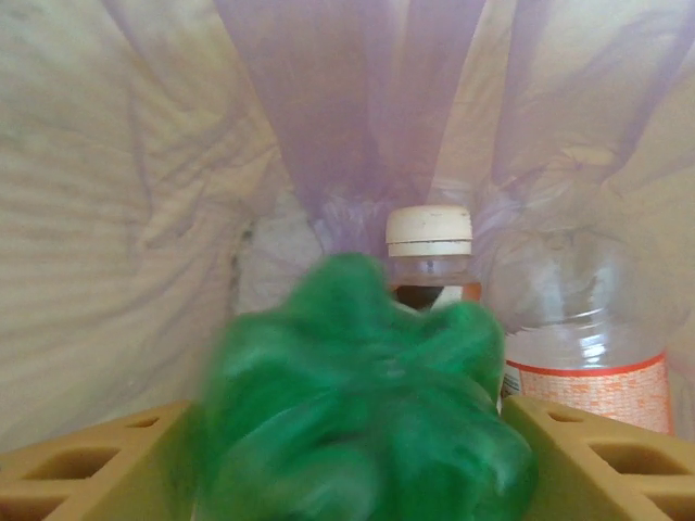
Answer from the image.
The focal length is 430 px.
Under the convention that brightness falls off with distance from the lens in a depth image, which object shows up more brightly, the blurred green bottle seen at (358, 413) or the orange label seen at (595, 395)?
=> the blurred green bottle
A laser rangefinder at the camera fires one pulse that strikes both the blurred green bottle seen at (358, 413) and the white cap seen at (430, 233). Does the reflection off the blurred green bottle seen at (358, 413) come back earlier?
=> yes
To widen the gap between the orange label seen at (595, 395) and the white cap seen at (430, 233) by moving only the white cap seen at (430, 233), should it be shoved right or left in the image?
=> left
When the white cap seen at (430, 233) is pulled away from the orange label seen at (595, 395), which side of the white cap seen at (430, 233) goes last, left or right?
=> right
